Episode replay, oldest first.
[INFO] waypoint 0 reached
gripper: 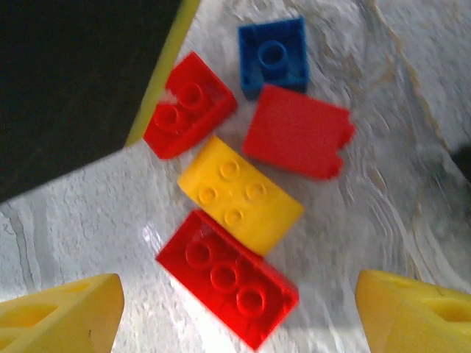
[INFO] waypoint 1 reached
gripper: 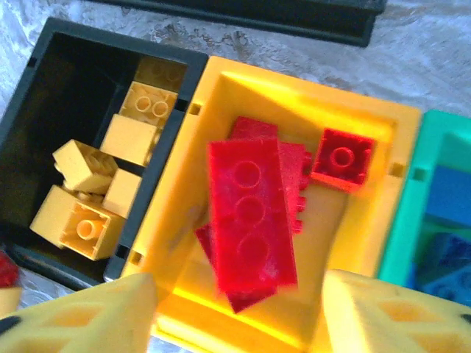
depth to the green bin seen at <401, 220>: 5.4 in
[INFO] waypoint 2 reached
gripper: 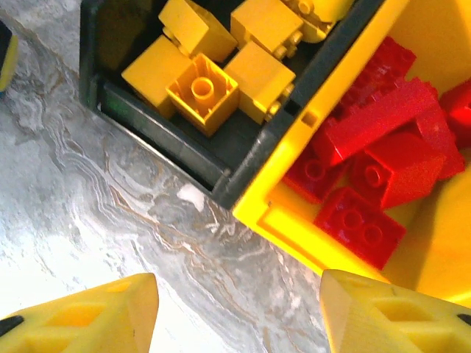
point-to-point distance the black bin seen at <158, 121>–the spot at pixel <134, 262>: 4.0 in
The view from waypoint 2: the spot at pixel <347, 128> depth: 6.2 in
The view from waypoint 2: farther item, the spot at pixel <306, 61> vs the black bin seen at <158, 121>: the spot at pixel <306, 61>
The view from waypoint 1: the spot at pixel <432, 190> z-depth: 7.0 in
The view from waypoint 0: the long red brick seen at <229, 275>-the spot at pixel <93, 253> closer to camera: the long red brick seen at <229, 275>
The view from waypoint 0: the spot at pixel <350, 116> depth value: 5.9 in
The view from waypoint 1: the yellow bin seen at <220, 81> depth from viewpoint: 6.6 in
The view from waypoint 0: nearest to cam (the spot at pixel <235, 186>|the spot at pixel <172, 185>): the spot at pixel <235, 186>
